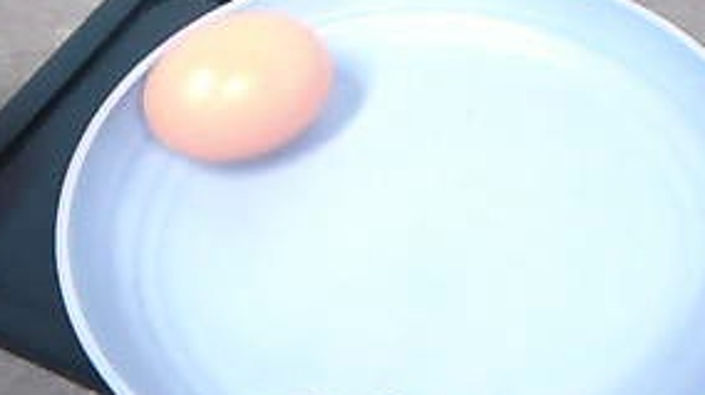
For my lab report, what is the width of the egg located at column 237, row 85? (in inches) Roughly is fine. 2 inches
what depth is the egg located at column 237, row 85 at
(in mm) 317 millimeters
